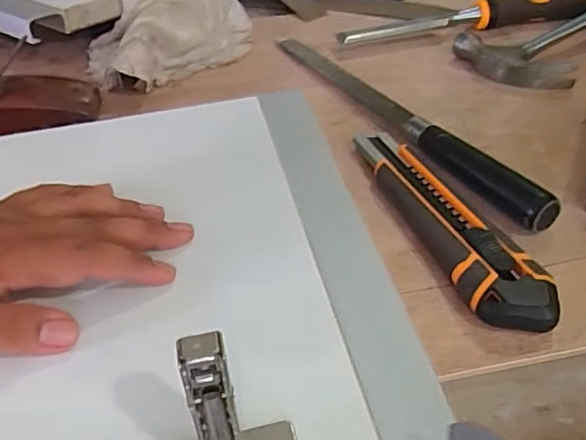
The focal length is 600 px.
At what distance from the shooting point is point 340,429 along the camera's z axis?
0.259 m

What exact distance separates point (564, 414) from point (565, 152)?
8.41 inches

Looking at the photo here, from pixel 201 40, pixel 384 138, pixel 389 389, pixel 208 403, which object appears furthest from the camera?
pixel 201 40

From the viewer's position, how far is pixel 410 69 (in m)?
0.537

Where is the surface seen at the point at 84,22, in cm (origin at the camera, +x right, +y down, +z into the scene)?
(-18.5, -17.6, 53.0)

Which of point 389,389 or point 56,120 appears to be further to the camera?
point 56,120

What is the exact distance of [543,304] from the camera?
30.4 cm

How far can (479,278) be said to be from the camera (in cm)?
32.3

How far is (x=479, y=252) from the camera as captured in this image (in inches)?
13.08

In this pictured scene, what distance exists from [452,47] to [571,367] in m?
0.331

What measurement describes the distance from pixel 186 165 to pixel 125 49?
170mm

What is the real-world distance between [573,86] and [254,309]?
1.140 feet

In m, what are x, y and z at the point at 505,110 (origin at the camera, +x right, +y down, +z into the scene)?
(0.171, -0.088, 0.481)

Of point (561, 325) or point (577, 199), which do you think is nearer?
point (561, 325)

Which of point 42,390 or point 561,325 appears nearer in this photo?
point 42,390

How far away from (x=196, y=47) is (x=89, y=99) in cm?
11.5

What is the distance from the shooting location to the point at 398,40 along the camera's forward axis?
58.2cm

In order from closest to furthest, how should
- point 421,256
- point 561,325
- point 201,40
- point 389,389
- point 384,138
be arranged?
point 389,389 < point 561,325 < point 421,256 < point 384,138 < point 201,40

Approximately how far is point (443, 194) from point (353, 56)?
21.9 cm

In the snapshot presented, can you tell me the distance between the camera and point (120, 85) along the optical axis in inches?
20.49

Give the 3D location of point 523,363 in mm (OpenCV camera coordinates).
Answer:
(120, 75, 310)

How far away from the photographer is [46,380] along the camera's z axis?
280 mm

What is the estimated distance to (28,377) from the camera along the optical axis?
282 millimetres
